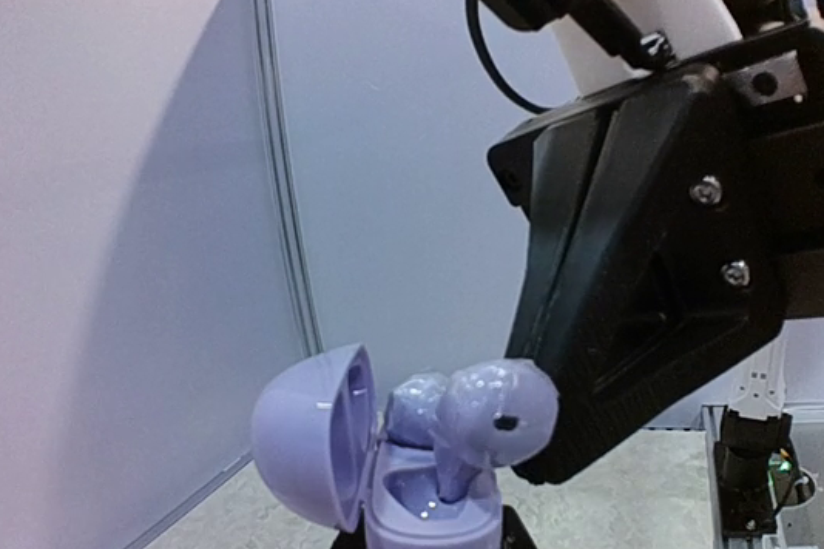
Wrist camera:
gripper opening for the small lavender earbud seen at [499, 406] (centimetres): 2
